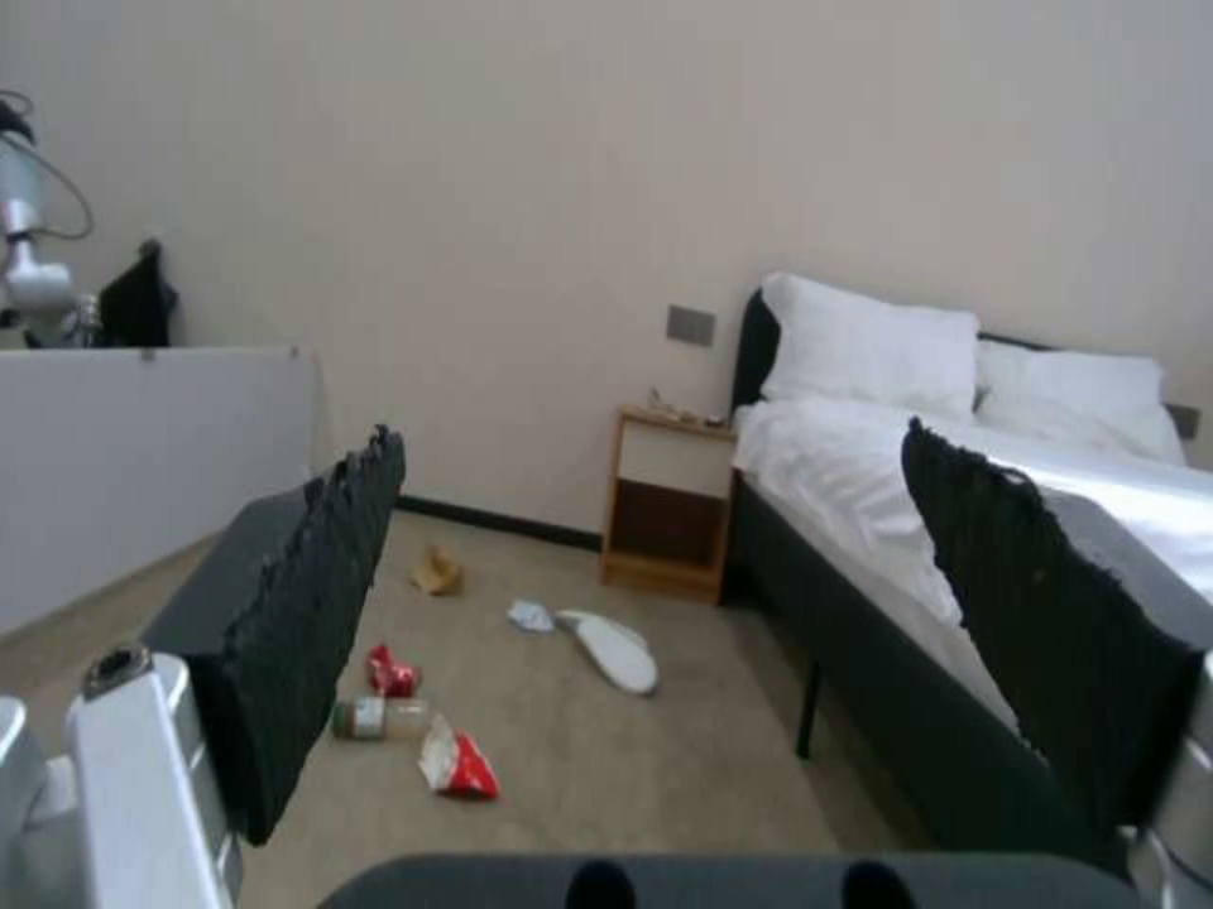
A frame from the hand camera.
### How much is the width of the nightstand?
0.41 meters

